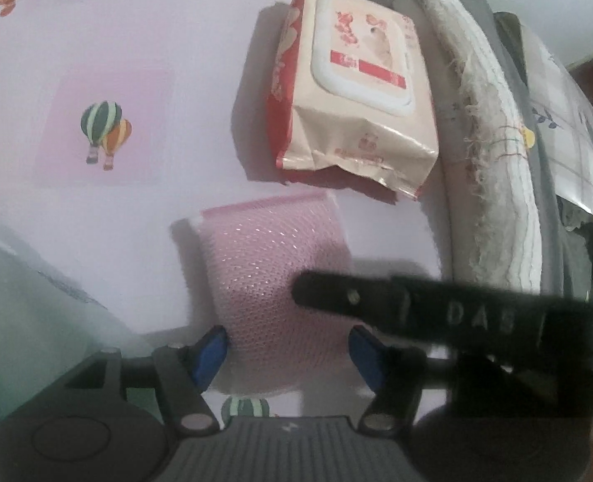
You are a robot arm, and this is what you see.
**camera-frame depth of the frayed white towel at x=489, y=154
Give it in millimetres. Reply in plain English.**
The image puts the frayed white towel at x=489, y=154 at a depth of 183 mm.

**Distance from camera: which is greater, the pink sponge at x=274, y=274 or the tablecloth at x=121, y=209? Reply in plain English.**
In terms of distance to the camera, between the pink sponge at x=274, y=274 and the tablecloth at x=121, y=209 the larger belongs to the tablecloth.

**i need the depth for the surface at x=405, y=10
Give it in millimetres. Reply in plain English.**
In this image, the depth of the surface at x=405, y=10 is roughly 252 mm.

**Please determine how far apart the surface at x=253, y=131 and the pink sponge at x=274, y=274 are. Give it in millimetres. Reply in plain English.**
The pink sponge at x=274, y=274 lies at a distance from the surface at x=253, y=131 of about 113 mm.

